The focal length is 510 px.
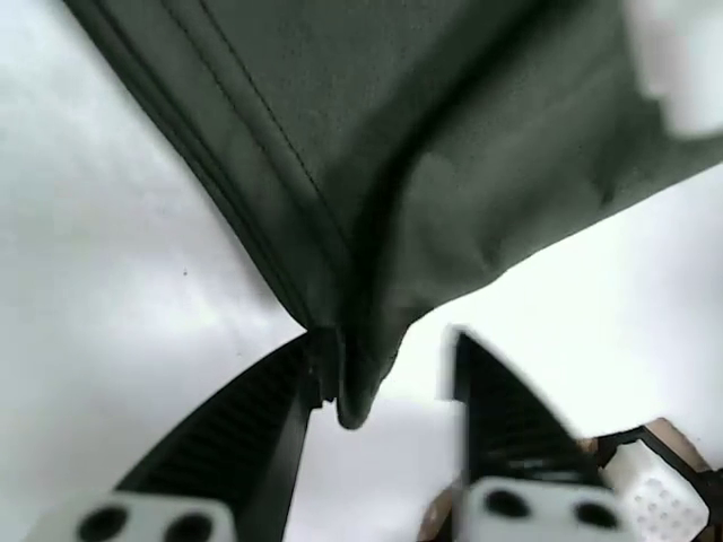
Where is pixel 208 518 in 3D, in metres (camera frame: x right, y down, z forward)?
(-0.021, 0.035, 0.072)

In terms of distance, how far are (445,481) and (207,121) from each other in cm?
17.1

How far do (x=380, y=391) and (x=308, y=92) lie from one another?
109 millimetres

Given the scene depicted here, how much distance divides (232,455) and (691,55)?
0.15 metres

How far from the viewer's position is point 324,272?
147 millimetres

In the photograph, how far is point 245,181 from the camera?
0.13 meters

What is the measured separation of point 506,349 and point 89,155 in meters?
0.14

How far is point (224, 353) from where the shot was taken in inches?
6.77

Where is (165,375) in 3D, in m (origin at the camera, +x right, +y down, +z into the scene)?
(-0.067, 0.036, 0.174)

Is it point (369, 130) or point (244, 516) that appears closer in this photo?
point (244, 516)

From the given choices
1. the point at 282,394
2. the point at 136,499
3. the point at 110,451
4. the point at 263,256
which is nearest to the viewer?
the point at 136,499

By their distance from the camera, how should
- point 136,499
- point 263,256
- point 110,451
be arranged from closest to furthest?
point 136,499, point 263,256, point 110,451

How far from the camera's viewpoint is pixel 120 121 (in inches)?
5.19

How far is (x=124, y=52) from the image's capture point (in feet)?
0.40

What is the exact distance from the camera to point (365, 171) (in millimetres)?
139

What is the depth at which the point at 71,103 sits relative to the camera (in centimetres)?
12.8

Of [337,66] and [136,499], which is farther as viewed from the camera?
[337,66]

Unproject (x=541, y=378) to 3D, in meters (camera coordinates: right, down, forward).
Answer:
(0.067, 0.040, 0.190)

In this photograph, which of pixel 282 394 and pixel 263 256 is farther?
pixel 263 256

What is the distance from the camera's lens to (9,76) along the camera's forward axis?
0.12 metres

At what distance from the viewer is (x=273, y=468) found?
0.09 m

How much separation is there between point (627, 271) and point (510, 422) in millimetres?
100

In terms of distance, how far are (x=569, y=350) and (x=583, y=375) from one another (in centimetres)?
1.5
